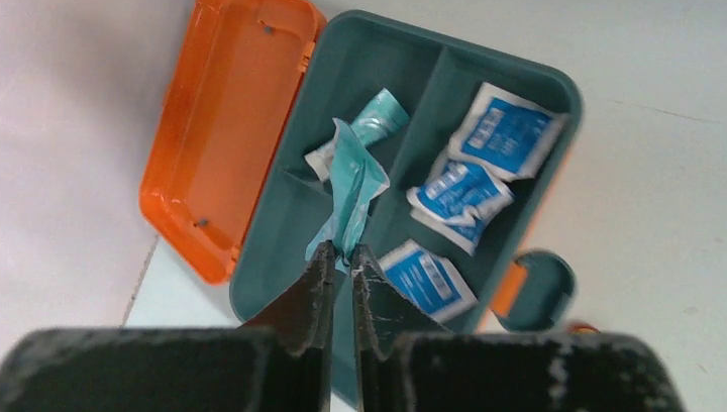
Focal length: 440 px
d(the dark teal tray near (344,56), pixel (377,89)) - 30 mm
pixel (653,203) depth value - 300 mm
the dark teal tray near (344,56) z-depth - 277 mm
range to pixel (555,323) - 230 mm
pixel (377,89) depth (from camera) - 275 mm
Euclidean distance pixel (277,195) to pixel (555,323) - 184 mm
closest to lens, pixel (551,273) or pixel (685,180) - Pixel (551,273)
